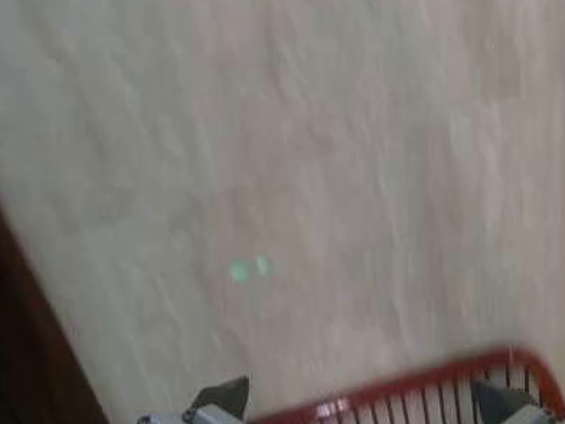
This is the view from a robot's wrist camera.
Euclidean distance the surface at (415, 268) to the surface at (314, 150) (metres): 0.12
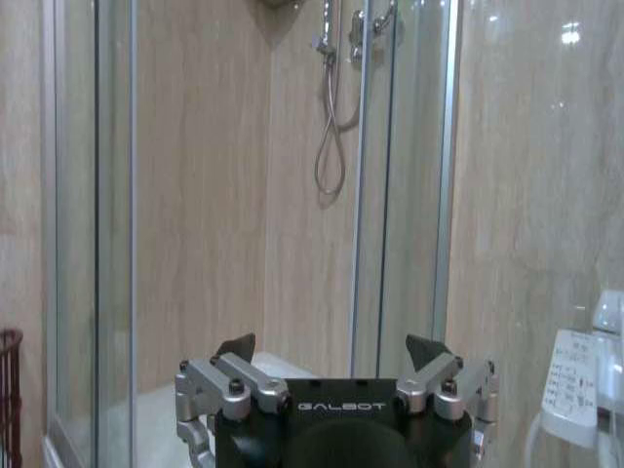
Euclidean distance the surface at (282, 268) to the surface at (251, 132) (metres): 0.41
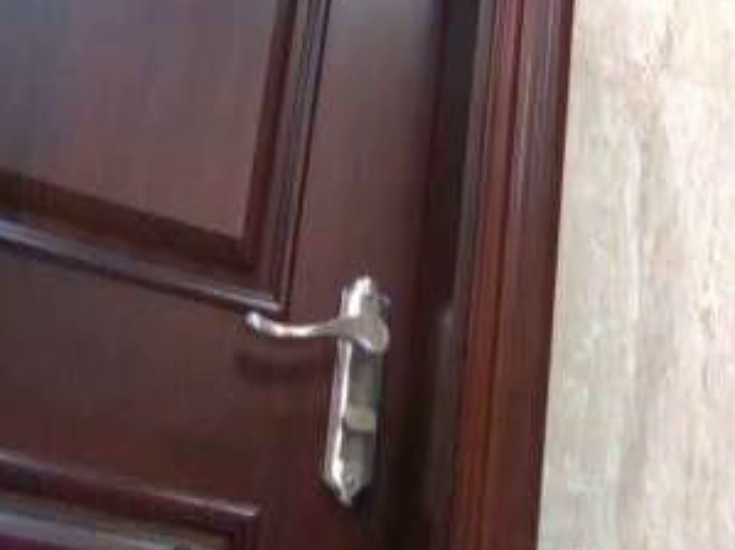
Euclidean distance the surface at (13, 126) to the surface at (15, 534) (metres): 0.24
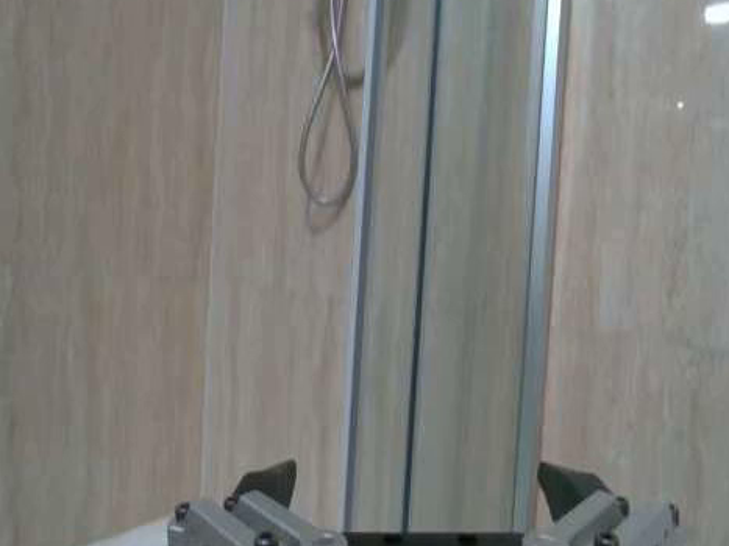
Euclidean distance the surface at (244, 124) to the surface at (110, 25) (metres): 0.26
